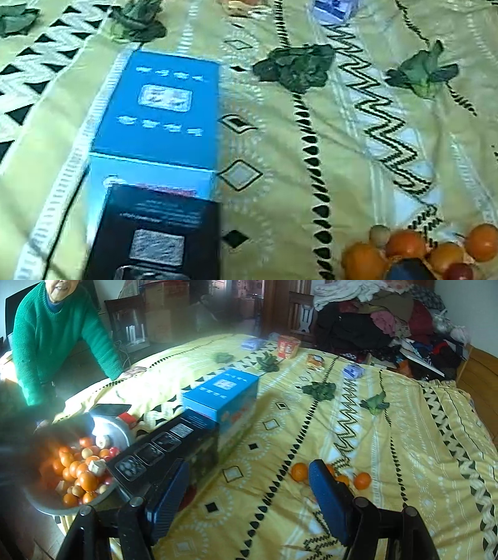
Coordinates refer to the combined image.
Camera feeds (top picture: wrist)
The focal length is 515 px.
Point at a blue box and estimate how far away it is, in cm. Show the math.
Location: (160, 122)
Edges: (91, 141), (218, 158)
Size in the image = √((218 − 91)² + (158 − 141)²) = 128 px
Real size ≈ 8.5 cm
Depth = focal length × real size / size in the image = 515 × 8.5 / 128 = 34.2 cm
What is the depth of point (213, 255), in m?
0.286
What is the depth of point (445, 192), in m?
0.584
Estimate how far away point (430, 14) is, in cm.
117.2
